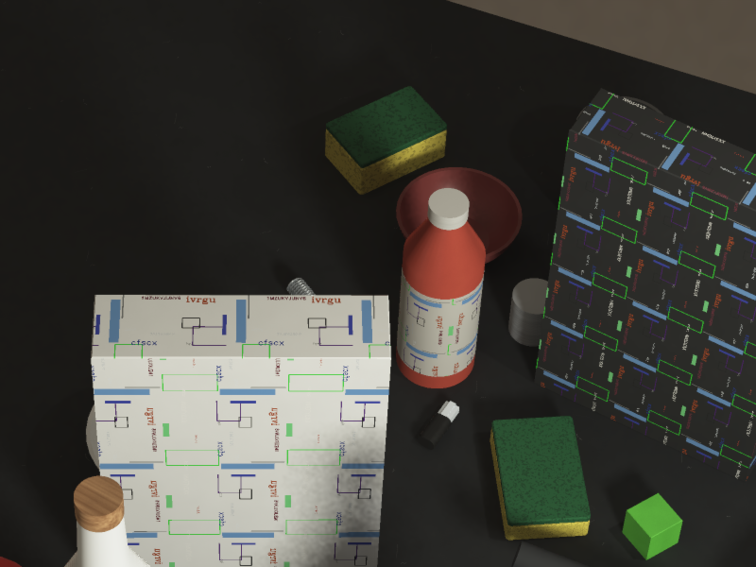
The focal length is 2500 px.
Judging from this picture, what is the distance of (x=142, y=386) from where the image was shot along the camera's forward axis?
1.63 metres

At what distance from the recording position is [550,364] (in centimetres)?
194.1

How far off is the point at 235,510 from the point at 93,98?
1.763ft

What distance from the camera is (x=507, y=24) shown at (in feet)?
7.32

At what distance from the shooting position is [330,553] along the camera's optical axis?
70.32 inches

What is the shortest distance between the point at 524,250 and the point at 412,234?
0.20m

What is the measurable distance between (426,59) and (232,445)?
0.61 metres

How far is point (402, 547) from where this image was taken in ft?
6.11

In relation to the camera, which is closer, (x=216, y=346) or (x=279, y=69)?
(x=216, y=346)

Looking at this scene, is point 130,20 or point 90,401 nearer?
point 90,401

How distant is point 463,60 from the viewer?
2199 mm

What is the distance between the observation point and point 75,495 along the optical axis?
1515 millimetres

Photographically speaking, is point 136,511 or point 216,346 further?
point 136,511

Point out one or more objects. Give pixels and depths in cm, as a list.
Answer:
- sponge (386, 140): 207.8 cm
- box (245, 425): 166.9 cm

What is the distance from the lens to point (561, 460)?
1.89 meters

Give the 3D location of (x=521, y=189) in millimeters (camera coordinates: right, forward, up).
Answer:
(120, 2102, 79)

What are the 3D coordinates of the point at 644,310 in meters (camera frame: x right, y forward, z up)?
(0.196, 1.838, -0.020)

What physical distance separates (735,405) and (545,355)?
16.1 centimetres
